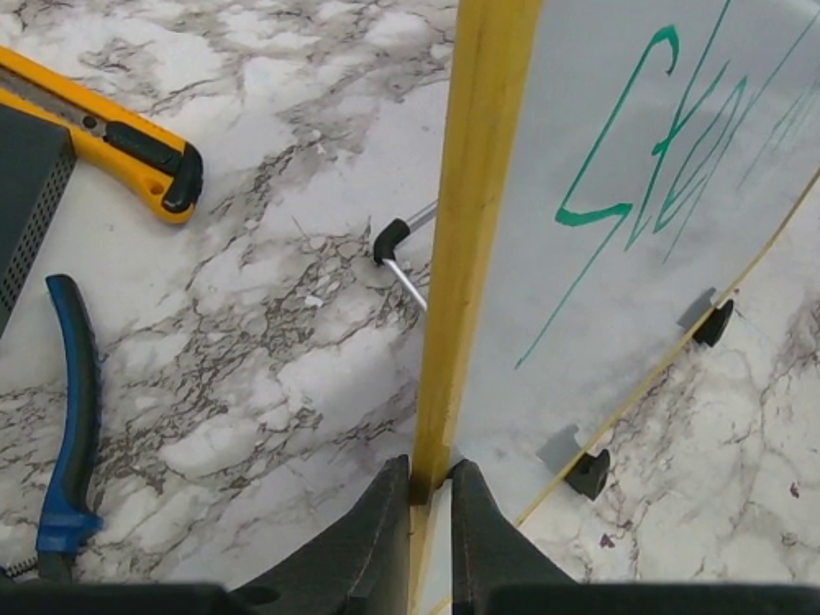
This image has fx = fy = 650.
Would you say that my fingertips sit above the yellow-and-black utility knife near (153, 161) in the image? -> no
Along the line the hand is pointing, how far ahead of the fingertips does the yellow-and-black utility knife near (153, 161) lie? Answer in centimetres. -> about 17.5 cm
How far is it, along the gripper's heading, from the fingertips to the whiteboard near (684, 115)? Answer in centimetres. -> about 3.3 cm
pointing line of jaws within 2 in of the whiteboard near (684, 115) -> no
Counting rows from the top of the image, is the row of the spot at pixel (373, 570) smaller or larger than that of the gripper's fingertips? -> larger
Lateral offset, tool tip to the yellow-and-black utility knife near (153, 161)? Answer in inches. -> 5.0 in to the left
